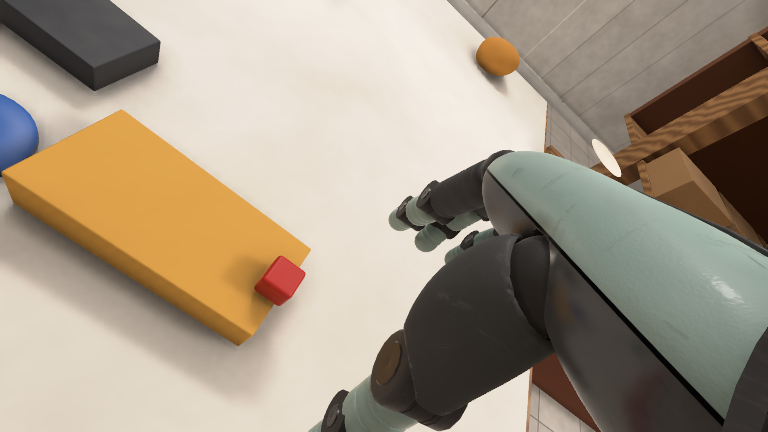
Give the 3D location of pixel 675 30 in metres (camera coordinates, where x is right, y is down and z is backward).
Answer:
(2.607, -1.659, -3.152)

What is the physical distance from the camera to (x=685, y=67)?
10.824 ft

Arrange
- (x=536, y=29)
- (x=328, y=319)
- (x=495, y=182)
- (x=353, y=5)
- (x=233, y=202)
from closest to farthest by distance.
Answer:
(x=495, y=182)
(x=233, y=202)
(x=328, y=319)
(x=353, y=5)
(x=536, y=29)

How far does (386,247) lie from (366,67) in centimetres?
39.4

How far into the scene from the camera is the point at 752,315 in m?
0.04

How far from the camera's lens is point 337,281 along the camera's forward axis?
443mm

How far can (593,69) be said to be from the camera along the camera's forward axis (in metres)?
3.57

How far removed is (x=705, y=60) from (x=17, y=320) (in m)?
4.61

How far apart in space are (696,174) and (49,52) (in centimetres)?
144.8

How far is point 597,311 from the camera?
5.5cm

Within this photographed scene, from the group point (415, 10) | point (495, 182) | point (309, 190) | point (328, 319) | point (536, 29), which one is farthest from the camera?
point (536, 29)

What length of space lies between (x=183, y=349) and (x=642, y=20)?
4257mm

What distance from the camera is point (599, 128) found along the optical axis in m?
3.91

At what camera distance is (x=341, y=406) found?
0.373 ft

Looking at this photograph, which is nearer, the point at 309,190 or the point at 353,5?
the point at 309,190

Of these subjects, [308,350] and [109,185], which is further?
[308,350]

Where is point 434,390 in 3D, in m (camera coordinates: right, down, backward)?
(0.012, 0.042, -0.085)

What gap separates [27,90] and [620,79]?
438.2cm

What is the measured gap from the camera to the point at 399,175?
0.61m

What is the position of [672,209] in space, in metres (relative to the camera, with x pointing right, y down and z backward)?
(0.054, -0.001, -0.066)

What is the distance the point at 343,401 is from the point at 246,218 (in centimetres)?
28.5

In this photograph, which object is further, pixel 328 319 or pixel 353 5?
pixel 353 5

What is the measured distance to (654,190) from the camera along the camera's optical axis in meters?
1.06
